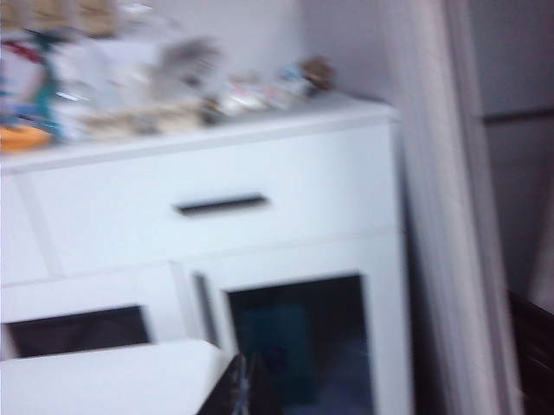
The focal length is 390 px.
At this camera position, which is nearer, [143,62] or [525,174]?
[143,62]

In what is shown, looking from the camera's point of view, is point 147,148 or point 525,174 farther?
point 525,174

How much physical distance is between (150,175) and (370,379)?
0.57 metres

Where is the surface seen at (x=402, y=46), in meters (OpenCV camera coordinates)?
(0.166, -0.221, 0.546)

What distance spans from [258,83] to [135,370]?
56.0 cm

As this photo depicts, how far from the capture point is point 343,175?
652mm

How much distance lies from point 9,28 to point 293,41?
0.77 metres

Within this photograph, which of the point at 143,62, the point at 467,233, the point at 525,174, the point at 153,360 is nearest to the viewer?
the point at 467,233

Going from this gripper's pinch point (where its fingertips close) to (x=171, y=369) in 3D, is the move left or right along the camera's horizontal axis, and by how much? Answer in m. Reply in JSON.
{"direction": "left", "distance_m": 0.157}

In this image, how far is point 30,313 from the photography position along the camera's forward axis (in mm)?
700

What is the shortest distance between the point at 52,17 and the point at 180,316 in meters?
0.92

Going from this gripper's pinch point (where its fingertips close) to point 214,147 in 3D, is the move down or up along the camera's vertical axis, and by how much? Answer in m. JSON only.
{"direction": "up", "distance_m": 0.131}

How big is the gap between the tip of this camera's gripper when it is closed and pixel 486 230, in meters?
0.53

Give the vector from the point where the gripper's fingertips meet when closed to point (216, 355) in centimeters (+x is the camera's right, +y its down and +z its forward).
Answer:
(-9.2, 19.5, 51.8)

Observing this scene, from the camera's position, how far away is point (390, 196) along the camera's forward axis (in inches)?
26.27

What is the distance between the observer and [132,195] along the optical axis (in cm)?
64.5

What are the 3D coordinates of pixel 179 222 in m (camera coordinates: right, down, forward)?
(-0.173, 0.028, 0.663)

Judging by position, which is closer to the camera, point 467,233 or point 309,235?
point 467,233

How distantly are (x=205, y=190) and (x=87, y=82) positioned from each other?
29.9 cm

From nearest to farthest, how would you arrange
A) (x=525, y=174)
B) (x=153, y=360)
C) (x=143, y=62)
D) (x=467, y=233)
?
(x=467, y=233) < (x=153, y=360) < (x=143, y=62) < (x=525, y=174)

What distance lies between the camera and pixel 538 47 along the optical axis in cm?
136.5

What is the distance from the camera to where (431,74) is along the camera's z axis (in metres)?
0.49

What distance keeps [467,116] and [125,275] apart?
0.59 metres

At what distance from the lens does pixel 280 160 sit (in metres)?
0.64

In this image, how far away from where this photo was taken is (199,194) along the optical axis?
65.1 centimetres

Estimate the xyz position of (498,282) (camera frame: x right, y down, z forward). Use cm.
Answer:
(30.7, 10.8, 56.3)

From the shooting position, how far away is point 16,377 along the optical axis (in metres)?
0.62
